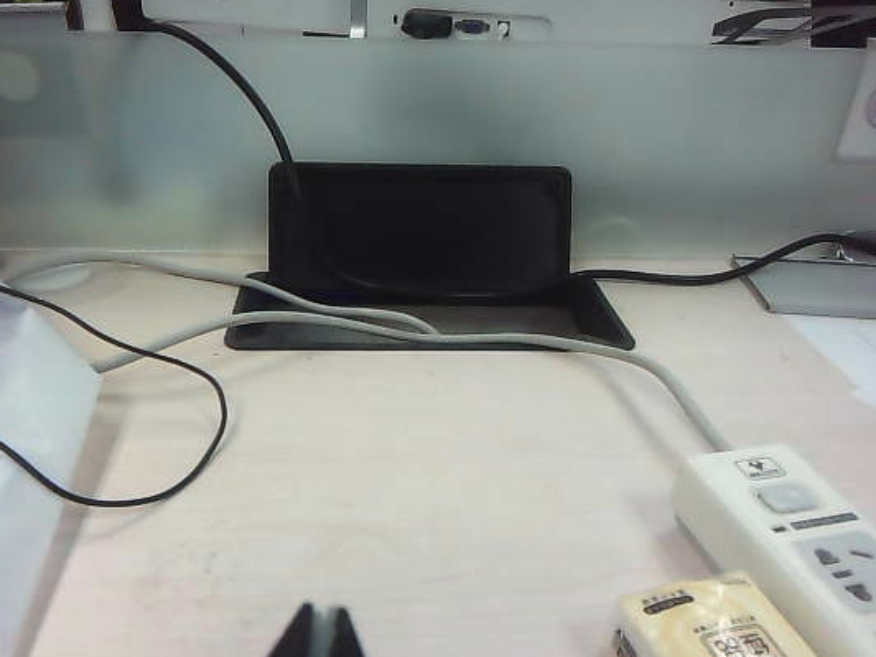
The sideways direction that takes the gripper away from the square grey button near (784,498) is left.
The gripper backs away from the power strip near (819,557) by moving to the left.
